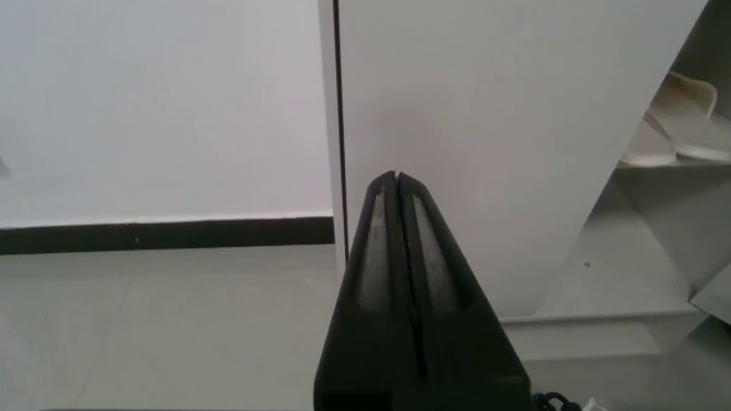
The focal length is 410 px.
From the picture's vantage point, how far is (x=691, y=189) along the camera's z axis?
611 mm

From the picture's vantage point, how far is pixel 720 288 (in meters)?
0.546

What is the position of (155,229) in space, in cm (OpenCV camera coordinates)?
(-41.1, 4.6, 79.4)

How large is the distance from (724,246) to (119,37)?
2.888 feet

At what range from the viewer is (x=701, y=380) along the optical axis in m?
0.671

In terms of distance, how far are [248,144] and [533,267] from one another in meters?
0.478

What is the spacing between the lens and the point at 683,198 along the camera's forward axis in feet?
2.060

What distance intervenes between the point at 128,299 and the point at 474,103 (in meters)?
0.735

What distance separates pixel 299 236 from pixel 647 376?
655mm

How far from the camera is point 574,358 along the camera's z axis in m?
0.683

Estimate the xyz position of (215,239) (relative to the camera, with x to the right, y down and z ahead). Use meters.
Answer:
(-0.302, 0.068, 0.816)

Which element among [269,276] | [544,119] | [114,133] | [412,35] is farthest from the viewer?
[269,276]

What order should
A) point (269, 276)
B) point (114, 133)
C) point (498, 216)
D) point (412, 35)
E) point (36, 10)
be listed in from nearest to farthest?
point (412, 35), point (498, 216), point (36, 10), point (114, 133), point (269, 276)

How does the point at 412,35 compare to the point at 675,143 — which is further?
the point at 675,143

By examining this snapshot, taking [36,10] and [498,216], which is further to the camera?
[36,10]

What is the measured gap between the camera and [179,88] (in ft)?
2.011

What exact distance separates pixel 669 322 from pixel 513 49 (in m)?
0.608

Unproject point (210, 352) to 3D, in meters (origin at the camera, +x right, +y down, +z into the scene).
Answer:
(-0.265, 0.250, 0.692)

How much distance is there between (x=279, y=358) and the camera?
0.686m

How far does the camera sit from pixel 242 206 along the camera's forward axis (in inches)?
30.69

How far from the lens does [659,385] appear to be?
26.10 inches

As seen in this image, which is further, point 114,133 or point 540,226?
point 114,133

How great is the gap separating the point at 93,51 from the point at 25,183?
322 millimetres
